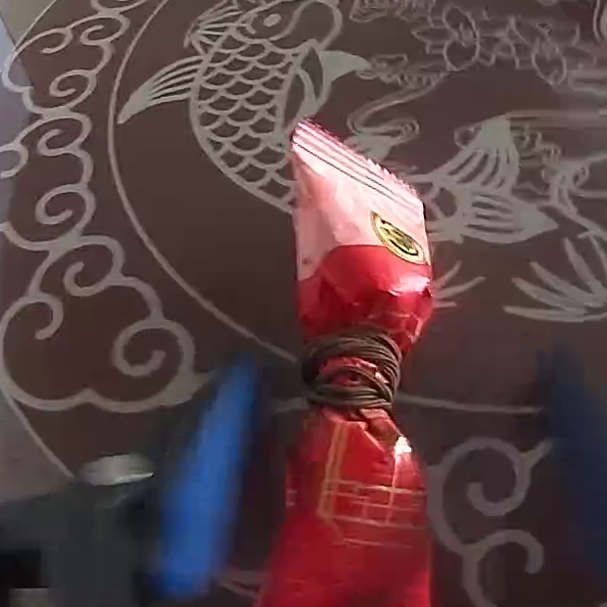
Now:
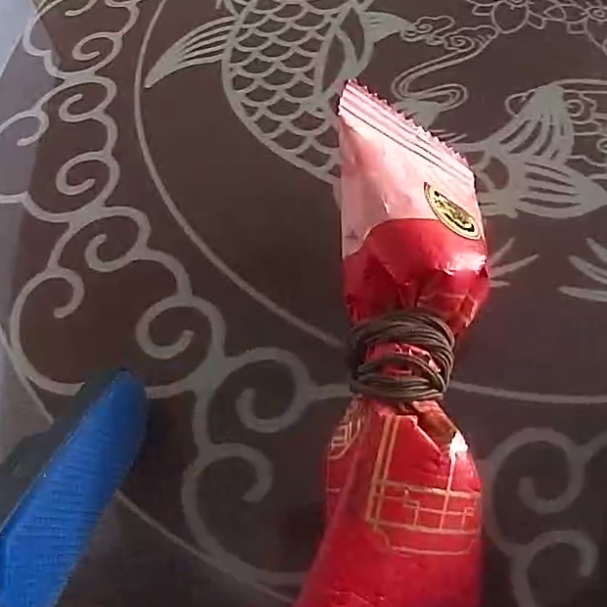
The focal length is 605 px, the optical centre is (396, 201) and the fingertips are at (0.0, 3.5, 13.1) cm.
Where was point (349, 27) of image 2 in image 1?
[308, 66]
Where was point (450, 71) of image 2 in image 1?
[403, 107]
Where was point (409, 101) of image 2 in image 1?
[364, 136]
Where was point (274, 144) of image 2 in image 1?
[238, 177]
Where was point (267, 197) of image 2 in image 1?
[232, 226]
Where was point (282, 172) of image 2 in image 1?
[245, 203]
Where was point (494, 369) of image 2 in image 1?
[443, 383]
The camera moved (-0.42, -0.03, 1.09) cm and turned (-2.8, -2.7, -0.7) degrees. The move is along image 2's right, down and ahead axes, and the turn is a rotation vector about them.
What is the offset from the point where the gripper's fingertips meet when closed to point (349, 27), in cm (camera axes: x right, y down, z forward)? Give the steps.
Match in image 1: (308, 66)
Lens distortion: too large to triangulate
Depth ≈ 17.4 cm
Right of the camera = (x − centre x) × depth ÷ focal length = (349 − 396) × 17.4 ÷ 605 = -1.4 cm
Down from the camera = (y − centre y) × depth ÷ focal length = (27 − 201) × 17.4 ÷ 605 = -5.0 cm
Offset = (right, down, depth) − fingertips = (-1.4, -5.0, 17.4) − (0.0, 3.5, 13.1) = (-1.4, -8.5, 4.3) cm
Between the fingers? no
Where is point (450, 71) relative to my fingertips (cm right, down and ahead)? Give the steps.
Match in image 1: (403, 107)
Lens distortion: small
With the camera's turn undone = (403, 107) rotated by (2.8, 2.7, 0.7) degrees = (433, 77)
Disparity in x = 433 − 450 = -17 px
Pixels from centre = 433 − 396 = 37 px
Depth = (focal length × move right − pixels from centre × move ahead) ÷ disparity = (605 × (-0.42) − 37 × 1.09) ÷ (-17) = (-254.1 − 40.33) ÷ (-17) = -294.43 ÷ (-17) = 17.3 cm
Right of the camera = (x − centre x) × depth ÷ focal length = (450 − 396) × 17.3 ÷ 605 = 1.5 cm
Down from the camera = (y − centre y) × depth ÷ focal length = (71 − 201) × 17.3 ÷ 605 = -3.7 cm
Offset = (right, down, depth) − fingertips = (1.5, -3.7, 17.3) − (0.0, 3.5, 13.1) = (1.5, -7.2, 4.2) cm
Between the fingers? no
